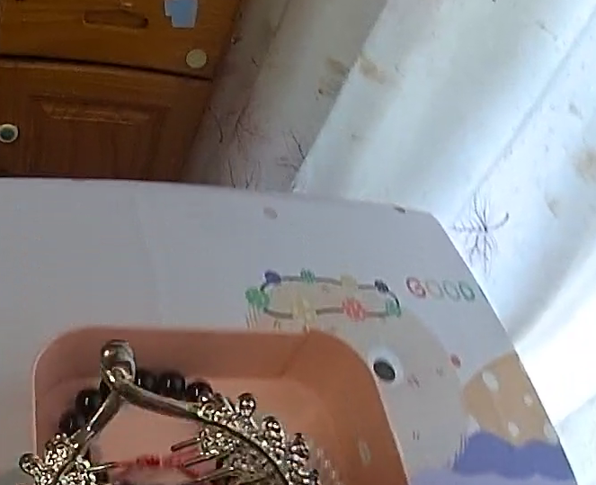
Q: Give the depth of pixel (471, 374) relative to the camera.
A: 41.6 centimeters.
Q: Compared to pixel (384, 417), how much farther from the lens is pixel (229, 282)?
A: 9.2 centimeters.
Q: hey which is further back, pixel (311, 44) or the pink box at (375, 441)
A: Pixel (311, 44).
